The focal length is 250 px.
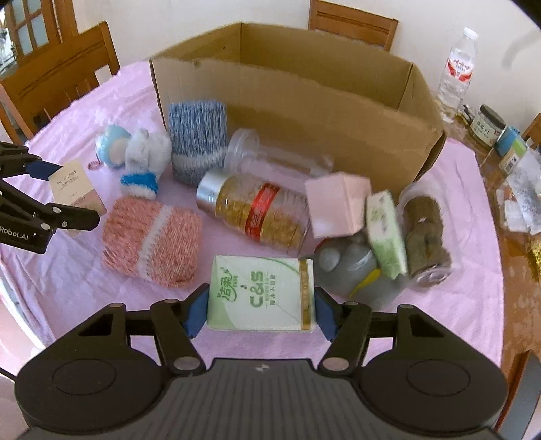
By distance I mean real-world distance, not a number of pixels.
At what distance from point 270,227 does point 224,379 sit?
0.132 m

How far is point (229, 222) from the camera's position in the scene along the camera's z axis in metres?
0.191

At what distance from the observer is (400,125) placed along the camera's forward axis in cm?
16.0

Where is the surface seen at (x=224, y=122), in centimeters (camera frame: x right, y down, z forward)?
(-3.2, -9.4, 19.8)

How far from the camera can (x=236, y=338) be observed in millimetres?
163

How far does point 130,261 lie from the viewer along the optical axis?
0.163m

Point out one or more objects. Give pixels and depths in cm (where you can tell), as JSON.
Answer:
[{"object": "clear empty jar", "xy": [271, 159]}, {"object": "pink cube box", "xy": [338, 206], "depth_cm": 14.8}, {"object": "grey toy", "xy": [352, 271], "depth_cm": 15.6}, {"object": "silver lid", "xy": [212, 192], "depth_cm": 18.7}, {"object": "blue knitted roll", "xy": [196, 139], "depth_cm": 19.6}, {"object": "tissue pack", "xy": [262, 298], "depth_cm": 11.7}]

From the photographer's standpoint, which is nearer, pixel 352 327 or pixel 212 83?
pixel 352 327

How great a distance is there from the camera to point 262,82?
0.178m

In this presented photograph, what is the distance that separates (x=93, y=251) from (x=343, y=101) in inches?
9.68

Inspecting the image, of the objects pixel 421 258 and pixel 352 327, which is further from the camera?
pixel 421 258

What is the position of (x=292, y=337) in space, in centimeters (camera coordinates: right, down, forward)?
(2.2, 7.4, 16.5)

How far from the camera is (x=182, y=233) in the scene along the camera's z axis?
0.564ft

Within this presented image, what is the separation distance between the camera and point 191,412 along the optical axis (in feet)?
0.127

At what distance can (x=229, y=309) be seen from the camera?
0.115 meters

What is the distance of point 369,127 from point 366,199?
0.059 m

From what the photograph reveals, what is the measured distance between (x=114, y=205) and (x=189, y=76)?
13.6 cm
